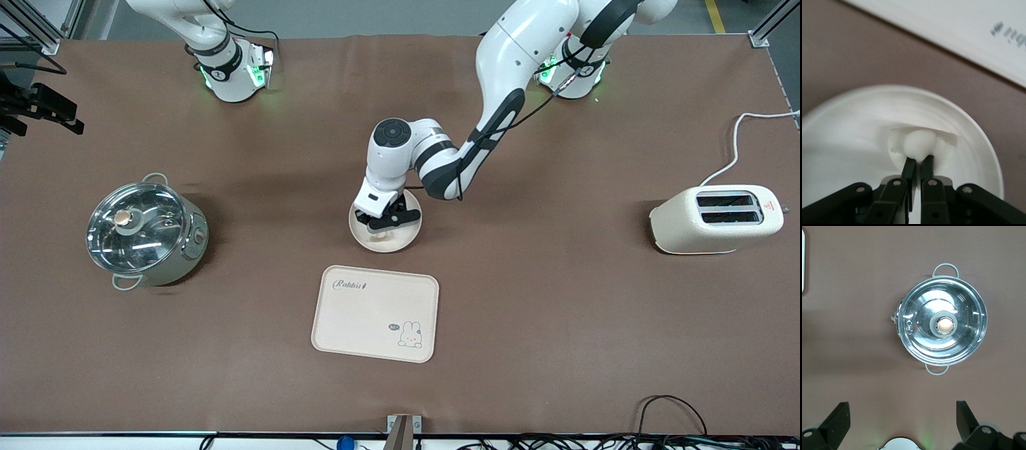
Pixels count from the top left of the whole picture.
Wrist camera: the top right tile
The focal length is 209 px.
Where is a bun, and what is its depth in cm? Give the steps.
Position in the image: (921, 144)
Edge pixels: (903, 138), (933, 150)
Size in pixels = sqrt((933 - 903)^2 + (150 - 138)^2) = 32 px
Actual size: about 2.6 cm
Distance from the camera = focal length * actual size / size in pixels = 209 * 2.6 / 32 = 17.0 cm
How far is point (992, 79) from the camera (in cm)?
21.1
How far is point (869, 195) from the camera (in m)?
0.11
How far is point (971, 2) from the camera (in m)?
0.20
